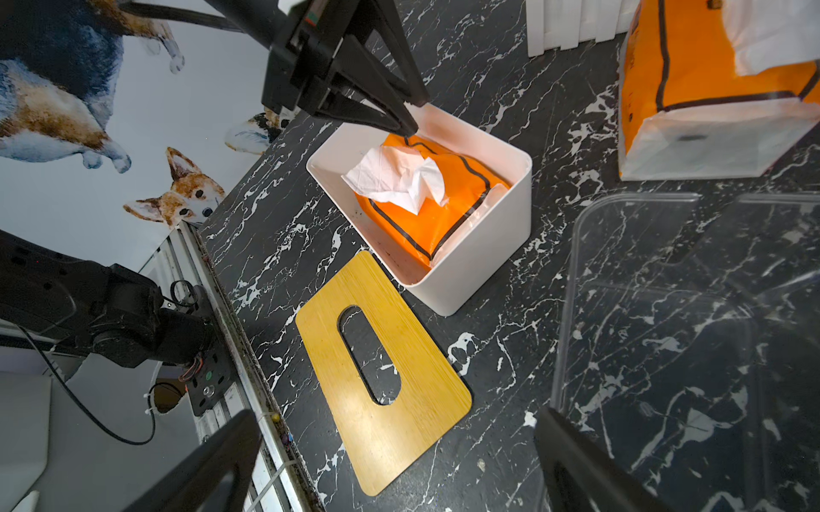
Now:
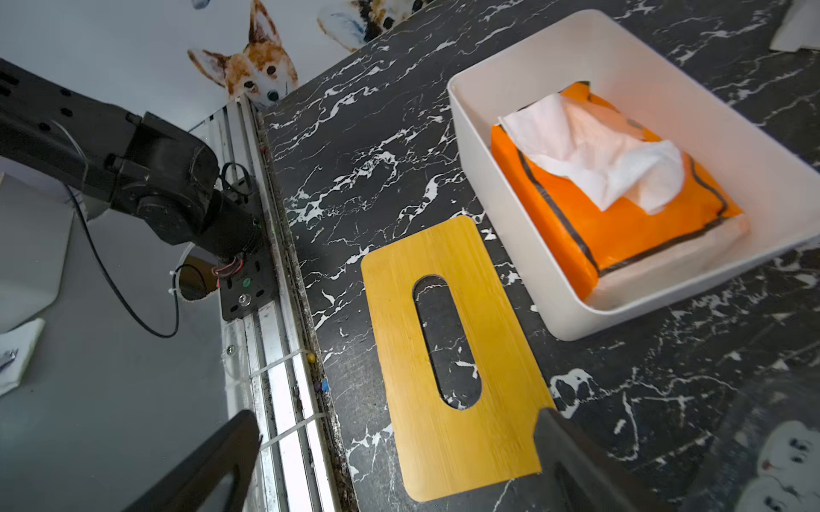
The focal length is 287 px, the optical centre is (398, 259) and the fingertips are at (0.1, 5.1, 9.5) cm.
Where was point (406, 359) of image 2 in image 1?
[343, 382]
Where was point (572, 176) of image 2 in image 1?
[391, 200]
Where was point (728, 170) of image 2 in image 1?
[490, 158]
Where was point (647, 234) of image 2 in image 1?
[447, 218]
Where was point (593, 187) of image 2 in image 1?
[405, 202]
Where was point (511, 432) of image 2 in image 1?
[427, 404]
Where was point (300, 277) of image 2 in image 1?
[253, 353]
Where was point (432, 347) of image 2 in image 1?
[361, 364]
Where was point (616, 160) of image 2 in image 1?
[412, 179]
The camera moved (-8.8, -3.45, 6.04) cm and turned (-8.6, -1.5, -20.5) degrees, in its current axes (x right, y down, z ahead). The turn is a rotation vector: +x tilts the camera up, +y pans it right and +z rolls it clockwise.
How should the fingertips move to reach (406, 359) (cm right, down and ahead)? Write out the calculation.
Same point in image 1: (343, 382)
Lens distortion: small
With the camera's turn undone = (343, 382) rotated by (8.6, 1.5, 20.5) degrees = (323, 310)
Disparity in x = 323 − 406 = -83 px
Pixels from centre = 323 − 398 = -75 px
Depth = (focal length × move right − pixels from centre × move ahead) / disparity = (287 × (-8.8) − (-75) × 6.04) / (-83) = (-2525.6 − (-453)) / (-83) = -2072.6 / (-83) = 25.0 cm
Right of the camera ≈ 0.7 cm
Down from the camera ≈ 8.1 cm
Offset = (right, down, depth) − fingertips = (0.7, 8.1, 25.0) − (0.1, 5.1, 9.5) = (0.6, 3.0, 15.5) cm
Would the fingertips close on that exact spot? no
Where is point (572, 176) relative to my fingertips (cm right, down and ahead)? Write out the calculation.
Same point in image 1: (391, 200)
Lens distortion: small
With the camera's turn undone = (391, 200) rotated by (8.6, 1.5, 20.5) degrees = (428, 157)
Disparity in x = 428 − 572 = -144 px
Pixels from centre = 428 − 398 = 30 px
Depth = (focal length × move right − pixels from centre × move ahead) / disparity = (287 × (-8.8) − 30 × 6.04) / (-144) = (-2525.6 − 181.2) / (-144) = -2706.8 / (-144) = 18.8 cm
Right of the camera ≈ 11.4 cm
Down from the camera ≈ -5.1 cm
Offset = (right, down, depth) − fingertips = (11.4, -5.1, 18.8) − (0.1, 5.1, 9.5) = (11.3, -10.2, 9.3) cm
Would the fingertips close on that exact spot? no
